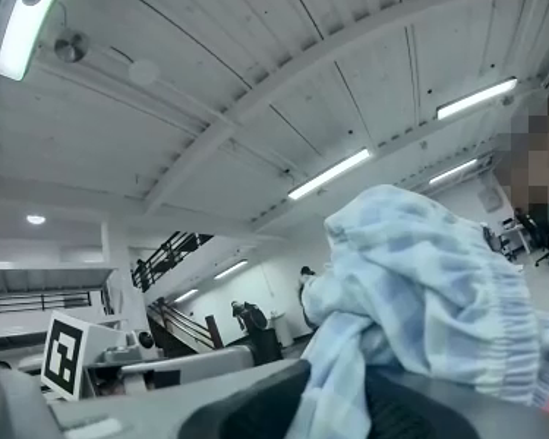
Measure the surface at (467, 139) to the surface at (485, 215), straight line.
1791 mm.
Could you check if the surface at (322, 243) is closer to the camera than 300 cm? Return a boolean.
False
